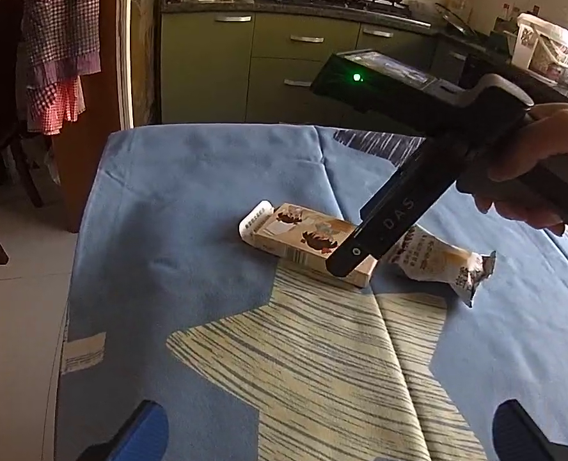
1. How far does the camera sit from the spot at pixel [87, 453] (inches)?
About 3 in.
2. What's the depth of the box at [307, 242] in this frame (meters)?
About 0.31 m.
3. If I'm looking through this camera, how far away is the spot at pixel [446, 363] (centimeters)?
About 25 cm.
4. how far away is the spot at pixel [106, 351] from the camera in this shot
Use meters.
About 0.25 m.
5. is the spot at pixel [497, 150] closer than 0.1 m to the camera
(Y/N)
N.
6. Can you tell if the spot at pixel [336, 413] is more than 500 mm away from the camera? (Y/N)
N.
